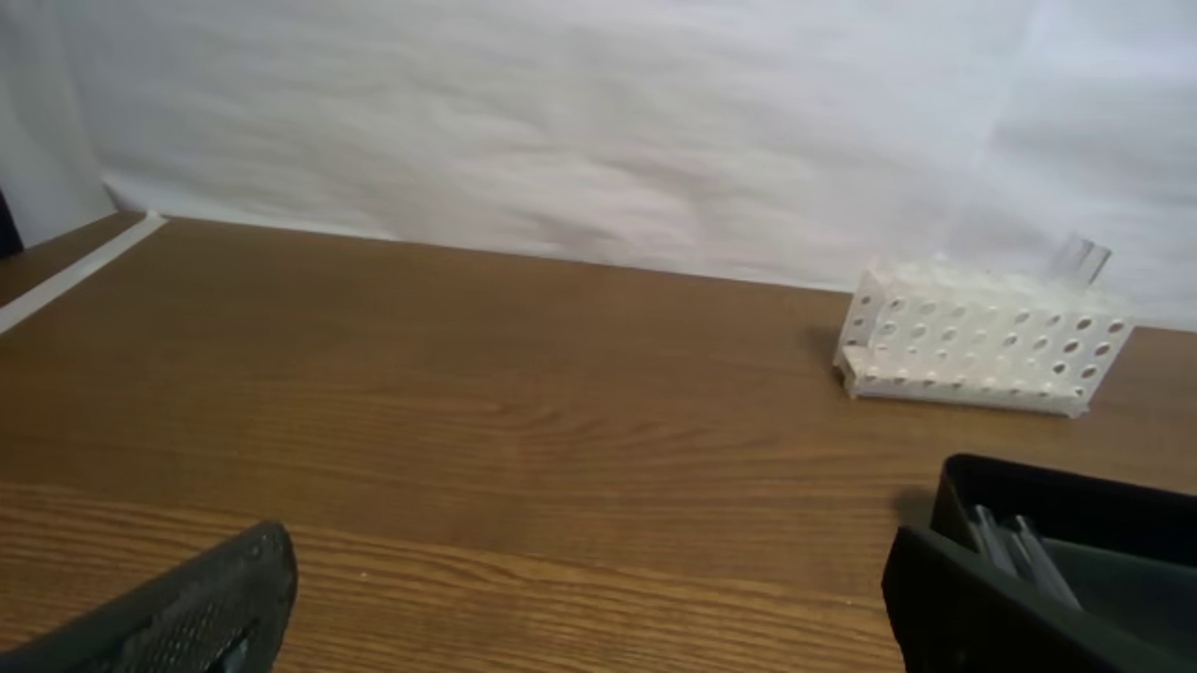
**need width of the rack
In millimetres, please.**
98

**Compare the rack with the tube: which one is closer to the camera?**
rack

